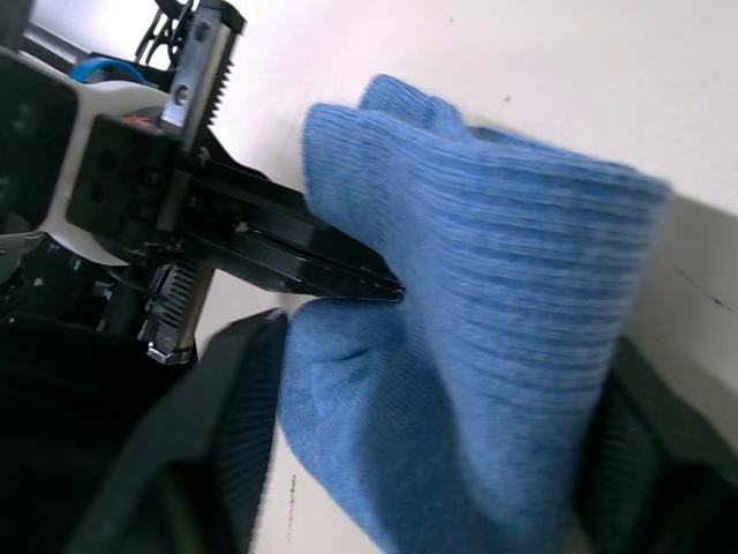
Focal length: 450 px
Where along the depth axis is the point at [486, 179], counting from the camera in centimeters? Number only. 6.0
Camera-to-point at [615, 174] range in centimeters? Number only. 5.7
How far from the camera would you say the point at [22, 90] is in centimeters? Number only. 11.8
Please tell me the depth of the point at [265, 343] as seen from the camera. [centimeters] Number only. 8.6
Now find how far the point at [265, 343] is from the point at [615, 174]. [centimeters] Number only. 6.4
